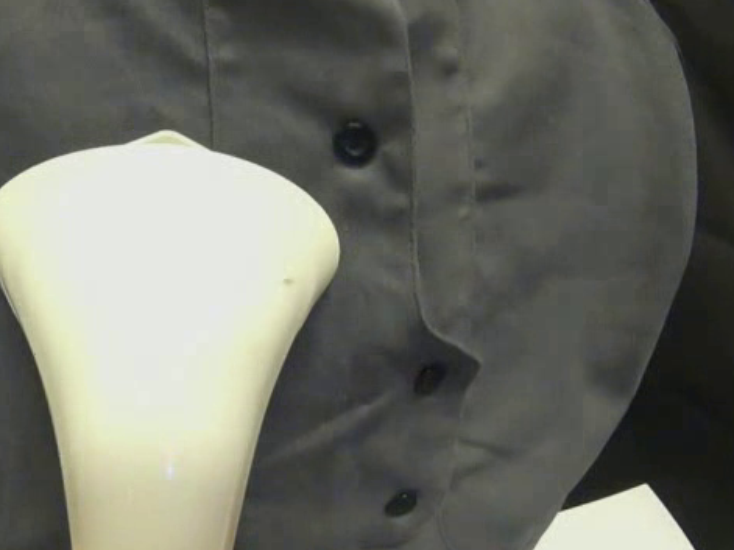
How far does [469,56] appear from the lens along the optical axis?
0.20m

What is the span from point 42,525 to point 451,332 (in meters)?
0.19

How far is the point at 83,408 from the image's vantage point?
10.0 centimetres

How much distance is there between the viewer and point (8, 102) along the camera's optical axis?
4.93 inches

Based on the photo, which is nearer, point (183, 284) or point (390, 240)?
point (183, 284)

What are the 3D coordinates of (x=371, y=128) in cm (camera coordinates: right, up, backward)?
(0.6, 5.9, -17.8)

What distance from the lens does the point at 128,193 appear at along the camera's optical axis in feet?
0.42

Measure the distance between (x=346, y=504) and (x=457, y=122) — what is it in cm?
19.2

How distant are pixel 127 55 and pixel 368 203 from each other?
0.327 ft

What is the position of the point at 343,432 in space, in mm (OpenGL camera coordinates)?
(-7, -72, -200)

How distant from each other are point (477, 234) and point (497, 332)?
0.05 m

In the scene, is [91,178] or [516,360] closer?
[91,178]

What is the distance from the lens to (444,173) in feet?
0.65

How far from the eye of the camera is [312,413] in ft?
0.63

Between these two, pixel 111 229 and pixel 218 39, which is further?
pixel 218 39

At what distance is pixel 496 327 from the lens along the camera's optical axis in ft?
0.75

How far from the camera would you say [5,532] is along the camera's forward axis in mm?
135
